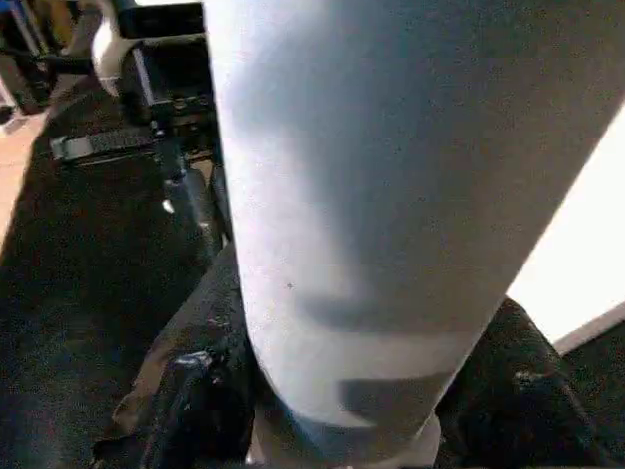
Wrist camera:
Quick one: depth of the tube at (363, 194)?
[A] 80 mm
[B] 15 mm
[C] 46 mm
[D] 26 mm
C
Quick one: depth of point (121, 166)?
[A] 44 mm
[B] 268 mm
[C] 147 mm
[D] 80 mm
B
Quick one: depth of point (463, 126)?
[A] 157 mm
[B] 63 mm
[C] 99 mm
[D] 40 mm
D
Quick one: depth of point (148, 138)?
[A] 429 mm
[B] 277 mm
B
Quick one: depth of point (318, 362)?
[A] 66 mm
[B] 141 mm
A
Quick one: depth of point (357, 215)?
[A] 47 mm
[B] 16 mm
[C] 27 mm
A
